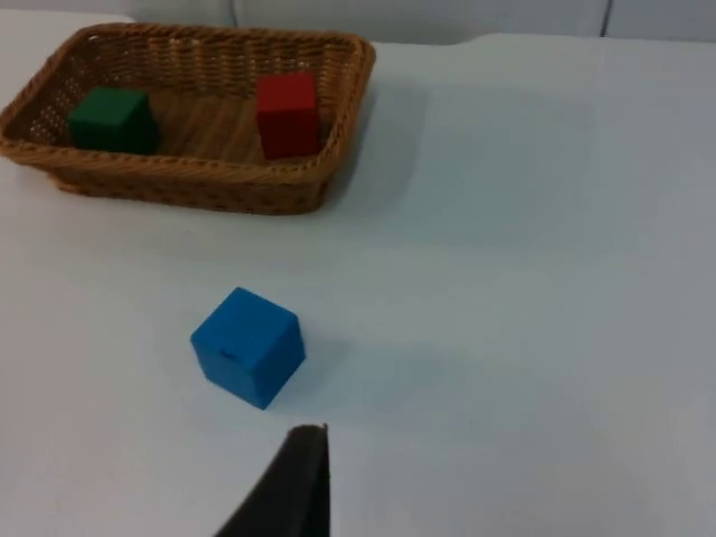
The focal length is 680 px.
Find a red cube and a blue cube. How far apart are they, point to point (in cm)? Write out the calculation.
Red cube: at (286, 111), depth: about 55.0 cm
Blue cube: at (247, 344), depth: about 42.0 cm
Difference across the image: about 17.7 cm
Depth difference = 55.0 - 42.0 = 13.0 cm
Distance = sqrt(difference across the image^2 + depth difference^2) = sqrt(17.7^2 + 13.0^2) = 22.0 cm
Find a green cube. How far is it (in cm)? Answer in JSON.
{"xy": [113, 120], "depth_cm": 55.5}
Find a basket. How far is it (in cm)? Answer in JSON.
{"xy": [197, 72], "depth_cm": 64.9}
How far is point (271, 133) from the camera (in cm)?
56.7
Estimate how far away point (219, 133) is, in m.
0.619
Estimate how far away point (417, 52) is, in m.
0.705
